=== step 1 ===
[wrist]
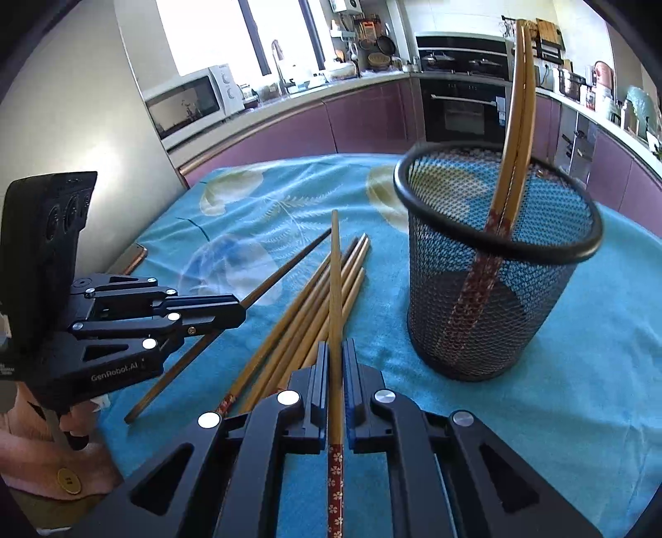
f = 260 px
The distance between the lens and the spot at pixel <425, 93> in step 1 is 1.616 metres.
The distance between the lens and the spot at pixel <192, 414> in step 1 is 0.139 metres.
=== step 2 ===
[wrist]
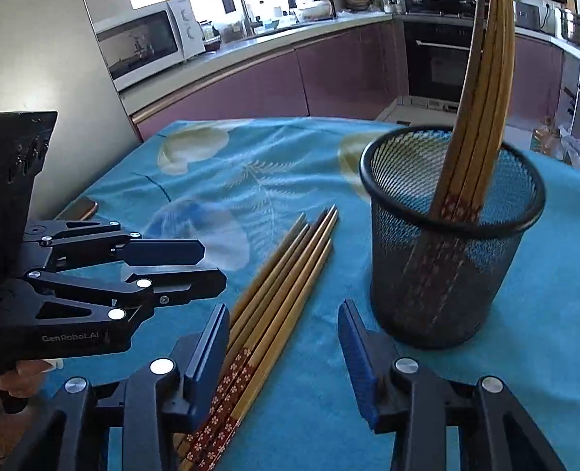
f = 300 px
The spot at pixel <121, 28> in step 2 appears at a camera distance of 0.628 metres.
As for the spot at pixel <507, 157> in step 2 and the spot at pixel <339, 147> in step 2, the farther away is the spot at pixel <339, 147> in step 2.
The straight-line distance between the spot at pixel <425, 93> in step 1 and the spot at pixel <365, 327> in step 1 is 2.365 metres.
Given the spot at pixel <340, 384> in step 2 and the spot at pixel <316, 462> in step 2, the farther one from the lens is the spot at pixel <340, 384> in step 2.
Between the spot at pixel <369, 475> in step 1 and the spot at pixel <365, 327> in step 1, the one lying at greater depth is the spot at pixel <365, 327> in step 1.
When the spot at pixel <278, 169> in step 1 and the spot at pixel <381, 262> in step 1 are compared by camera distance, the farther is the spot at pixel <278, 169> in step 1.
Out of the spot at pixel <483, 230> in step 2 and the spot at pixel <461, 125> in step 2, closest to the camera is the spot at pixel <483, 230> in step 2.
